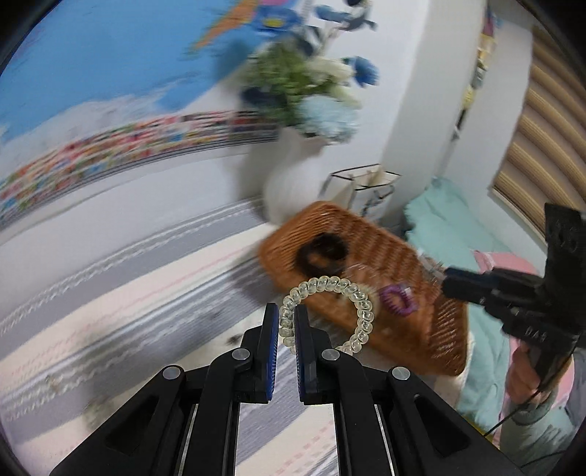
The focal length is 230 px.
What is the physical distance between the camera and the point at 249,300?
27.7cm

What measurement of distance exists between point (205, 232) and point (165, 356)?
19.7 cm

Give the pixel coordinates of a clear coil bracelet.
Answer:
(328, 315)

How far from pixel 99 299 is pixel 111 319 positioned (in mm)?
36

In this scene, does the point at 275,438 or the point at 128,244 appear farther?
the point at 128,244

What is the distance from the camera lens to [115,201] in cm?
23.0

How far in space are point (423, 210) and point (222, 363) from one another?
0.774m

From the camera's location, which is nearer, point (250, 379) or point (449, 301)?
point (250, 379)

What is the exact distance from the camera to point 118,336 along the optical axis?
0.193 meters

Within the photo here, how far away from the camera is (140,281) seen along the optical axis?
0.248 meters

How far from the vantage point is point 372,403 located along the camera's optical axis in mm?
54

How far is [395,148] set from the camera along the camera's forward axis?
718 mm

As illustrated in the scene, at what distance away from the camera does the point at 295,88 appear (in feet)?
0.816

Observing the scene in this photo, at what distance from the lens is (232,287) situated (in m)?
0.286

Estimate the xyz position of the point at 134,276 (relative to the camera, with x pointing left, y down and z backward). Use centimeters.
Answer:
(20.3, 3.5, -24.8)

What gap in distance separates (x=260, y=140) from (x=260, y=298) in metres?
0.259

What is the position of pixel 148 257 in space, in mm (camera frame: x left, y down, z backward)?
(195, 10, -273)

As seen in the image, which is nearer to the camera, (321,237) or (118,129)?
(118,129)
